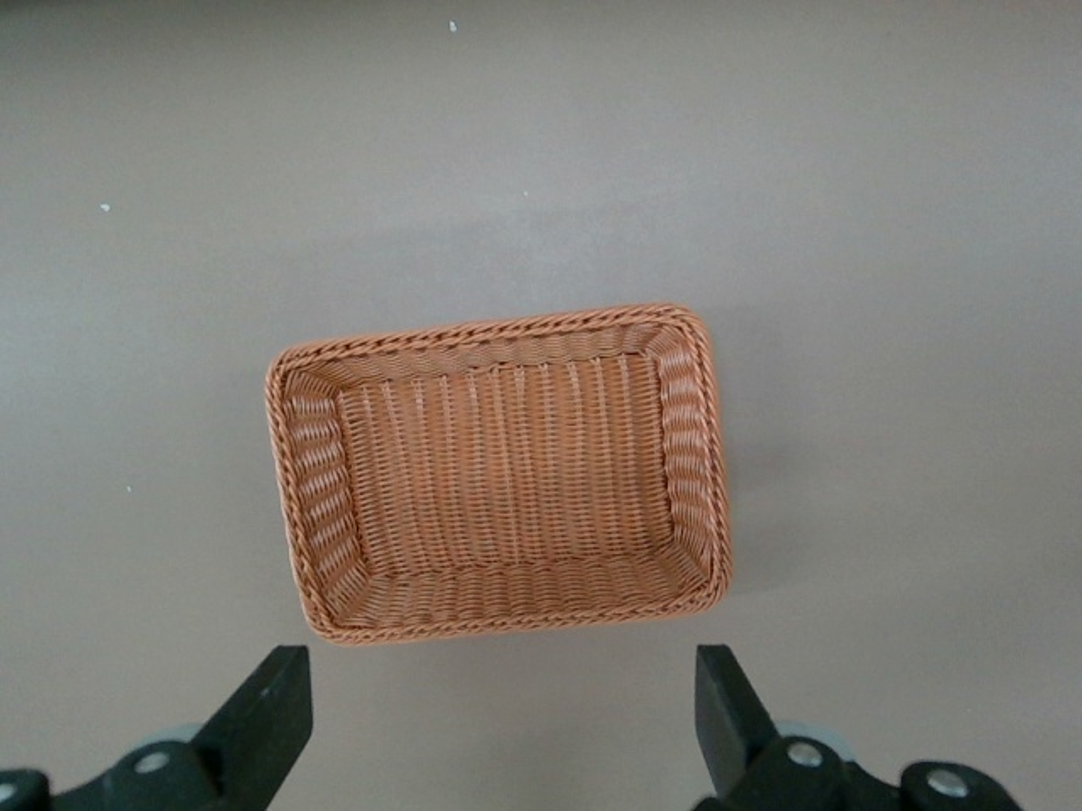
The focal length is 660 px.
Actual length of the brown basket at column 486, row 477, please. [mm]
342 millimeters
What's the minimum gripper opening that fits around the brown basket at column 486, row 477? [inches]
9.5 inches
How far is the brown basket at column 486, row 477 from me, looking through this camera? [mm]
563 millimeters
